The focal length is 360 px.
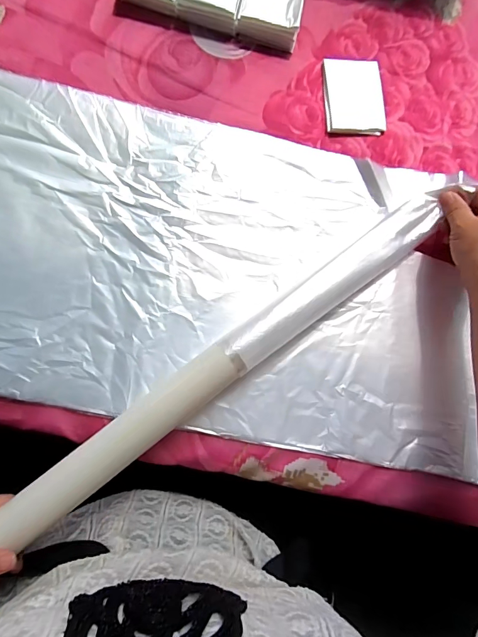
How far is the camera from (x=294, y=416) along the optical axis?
0.356 meters

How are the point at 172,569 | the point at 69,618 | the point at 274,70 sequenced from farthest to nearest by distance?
the point at 274,70 → the point at 172,569 → the point at 69,618

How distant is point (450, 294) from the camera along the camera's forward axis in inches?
14.88

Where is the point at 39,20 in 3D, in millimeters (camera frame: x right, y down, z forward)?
(-203, -304, 369)

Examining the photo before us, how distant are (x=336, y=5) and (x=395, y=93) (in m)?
0.117

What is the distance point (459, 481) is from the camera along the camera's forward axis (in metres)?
0.360

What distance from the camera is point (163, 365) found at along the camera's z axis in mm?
351

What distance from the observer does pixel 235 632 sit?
20.2 centimetres

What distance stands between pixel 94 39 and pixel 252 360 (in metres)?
0.368

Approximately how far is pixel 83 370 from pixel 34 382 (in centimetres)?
4.4

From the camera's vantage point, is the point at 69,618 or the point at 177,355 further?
the point at 177,355

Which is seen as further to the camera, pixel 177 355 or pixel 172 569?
pixel 177 355

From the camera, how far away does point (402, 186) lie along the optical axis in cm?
37.5

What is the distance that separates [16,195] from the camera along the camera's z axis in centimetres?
34.9

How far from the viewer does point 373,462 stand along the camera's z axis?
1.173ft

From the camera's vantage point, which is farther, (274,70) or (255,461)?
(274,70)

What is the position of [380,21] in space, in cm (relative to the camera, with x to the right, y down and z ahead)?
(15.9, -33.2, 40.5)

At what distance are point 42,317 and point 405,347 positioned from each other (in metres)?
0.361

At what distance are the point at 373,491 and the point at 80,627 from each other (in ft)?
0.899

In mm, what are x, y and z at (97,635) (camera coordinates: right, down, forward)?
(-79, 177, 201)

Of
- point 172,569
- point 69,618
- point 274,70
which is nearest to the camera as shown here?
point 69,618

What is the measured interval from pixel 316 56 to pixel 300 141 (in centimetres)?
9.9

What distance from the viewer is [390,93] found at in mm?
401
